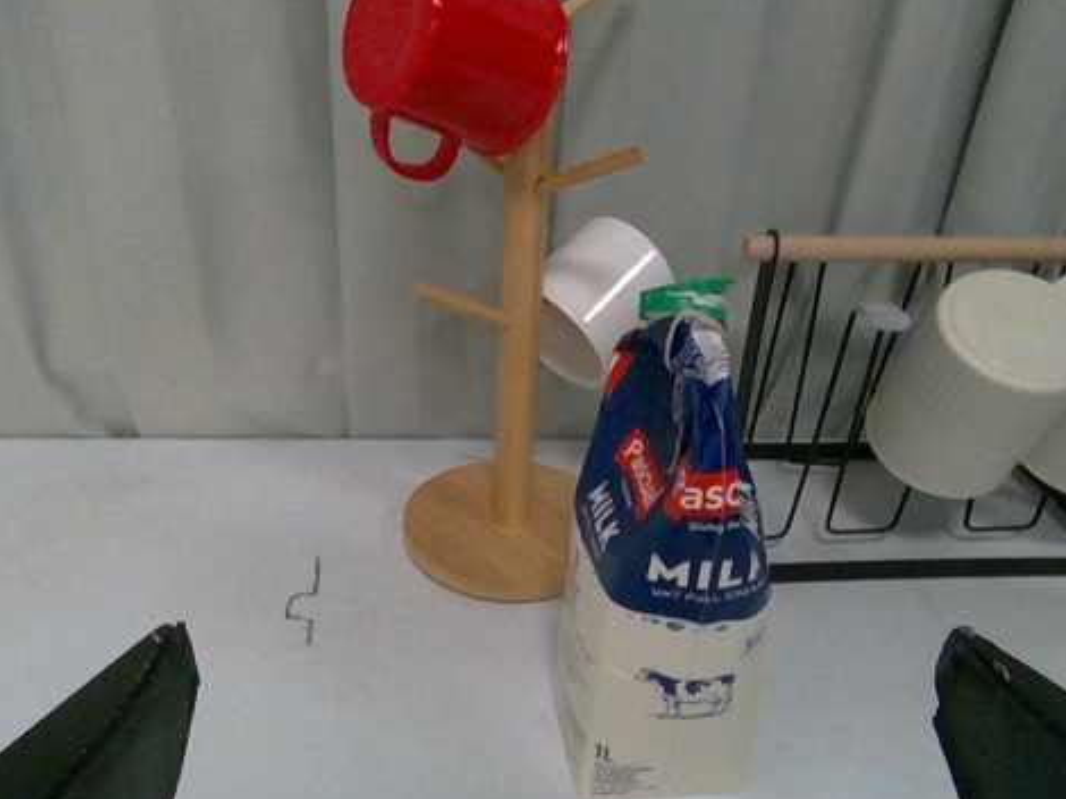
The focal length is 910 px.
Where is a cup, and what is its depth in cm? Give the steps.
Position in the image: (454, 48)
Endpoints: (346, 35), (551, 107)
Apparent size = √((551 − 346)² + (107 − 35)²) = 217 px
Actual size ≈ 8.9 cm
Distance from the camera = focal length × actual size ÷ apparent size = 910 × 8.9 ÷ 217 = 37.3 cm
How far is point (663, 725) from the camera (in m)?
0.36
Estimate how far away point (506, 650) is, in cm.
46.1
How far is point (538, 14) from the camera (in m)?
0.37
